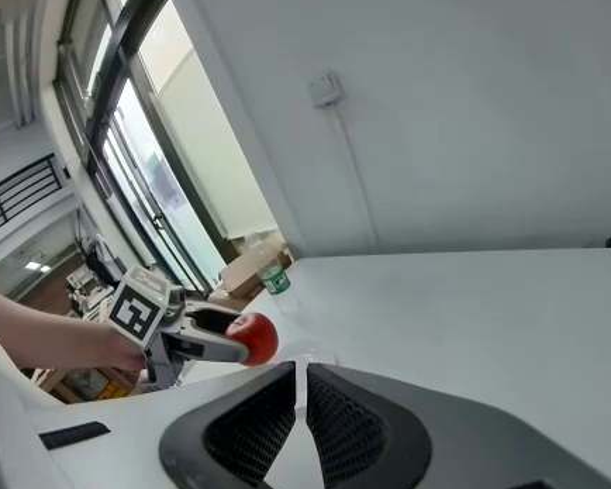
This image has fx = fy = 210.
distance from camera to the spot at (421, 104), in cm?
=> 44.9 cm
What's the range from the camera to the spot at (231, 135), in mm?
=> 1111 mm
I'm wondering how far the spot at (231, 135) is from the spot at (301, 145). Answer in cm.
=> 68.0 cm
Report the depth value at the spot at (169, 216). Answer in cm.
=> 187.9 cm
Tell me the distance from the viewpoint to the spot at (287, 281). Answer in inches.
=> 21.3 in
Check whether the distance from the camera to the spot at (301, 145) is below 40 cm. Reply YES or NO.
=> NO
